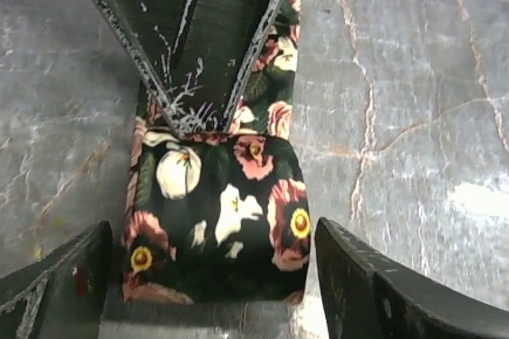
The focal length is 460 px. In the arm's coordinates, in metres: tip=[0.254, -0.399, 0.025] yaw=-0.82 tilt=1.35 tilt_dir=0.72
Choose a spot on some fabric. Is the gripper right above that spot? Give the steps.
Fabric: at (219, 226)
Going straight down, the gripper lands at: (214, 233)
Gap right in the picture ≈ -0.003 m
Gap up in the picture ≈ -0.009 m
Picture right, in the arm's axes = (cos(yaw), sin(yaw)) = (cos(-0.82), sin(-0.82)) = (0.682, -0.731)
Picture up, in the arm's axes = (-sin(yaw), cos(yaw)) = (0.731, 0.682)
Move = gap right × picture right + gap up × picture up = -0.003 × (0.682, -0.731) + (-0.009) × (0.731, 0.682) = (-0.009, -0.004) m
Goal = tip + move = (0.254, -0.399) + (-0.009, -0.004) = (0.245, -0.403) m
Length of the move = √((-0.009)² + (-0.004)²) = 0.010 m
Lined up (within 0.02 m)? 0.010 < 0.02, so yes
